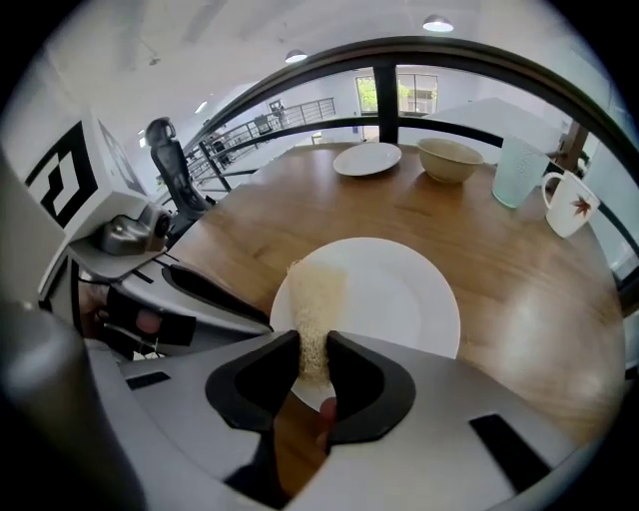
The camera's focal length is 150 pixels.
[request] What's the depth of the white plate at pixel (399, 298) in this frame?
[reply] about 11.4 centimetres
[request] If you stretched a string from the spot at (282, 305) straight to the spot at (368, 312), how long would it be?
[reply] about 7.5 centimetres
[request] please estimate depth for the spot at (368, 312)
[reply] about 11.5 centimetres
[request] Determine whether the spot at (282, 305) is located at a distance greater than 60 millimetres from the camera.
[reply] yep
